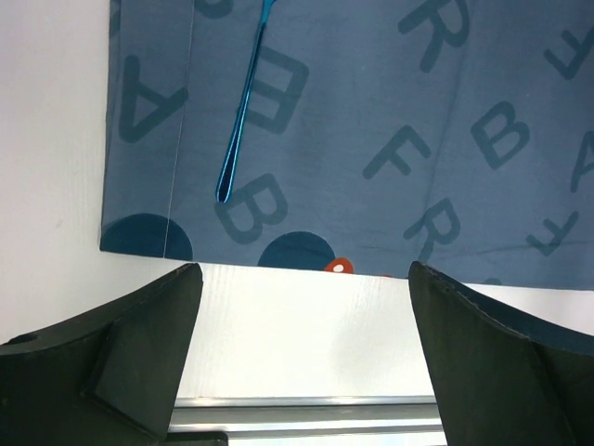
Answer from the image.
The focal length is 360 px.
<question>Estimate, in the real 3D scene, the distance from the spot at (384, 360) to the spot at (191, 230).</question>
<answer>239 millimeters</answer>
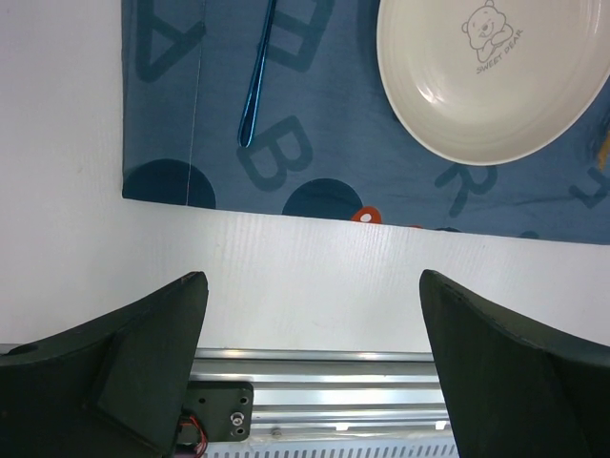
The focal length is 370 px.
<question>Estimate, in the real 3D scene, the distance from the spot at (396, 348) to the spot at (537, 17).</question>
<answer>322 millimeters</answer>
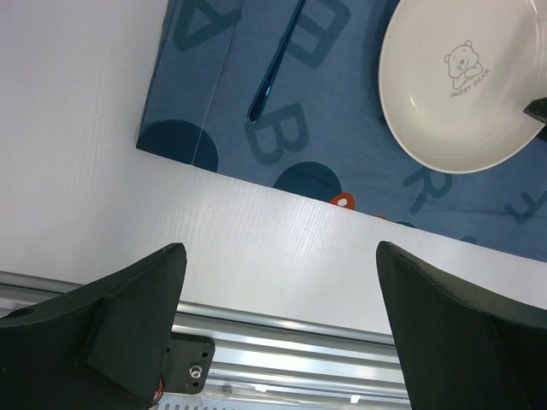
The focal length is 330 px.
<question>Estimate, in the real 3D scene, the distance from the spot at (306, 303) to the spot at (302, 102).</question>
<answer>217 millimeters</answer>
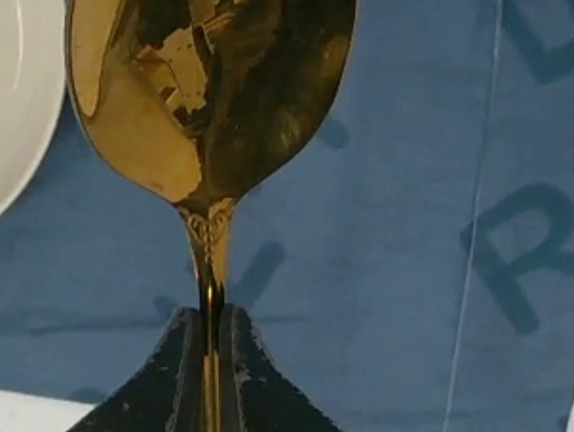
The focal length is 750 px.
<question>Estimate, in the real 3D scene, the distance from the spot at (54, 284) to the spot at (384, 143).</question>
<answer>159 millimeters</answer>
